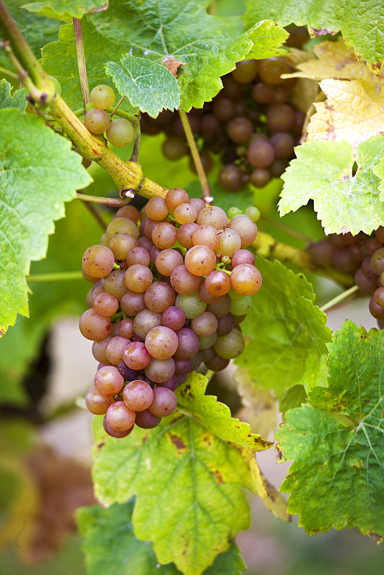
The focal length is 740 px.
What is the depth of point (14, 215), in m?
0.340
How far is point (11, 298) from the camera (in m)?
0.349
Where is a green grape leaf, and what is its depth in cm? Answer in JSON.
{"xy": [284, 332], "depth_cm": 41.9}
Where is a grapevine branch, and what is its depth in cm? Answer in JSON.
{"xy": [296, 259], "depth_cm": 45.6}
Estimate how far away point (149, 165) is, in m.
0.556
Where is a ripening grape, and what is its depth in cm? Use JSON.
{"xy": [164, 305], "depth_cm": 35.3}
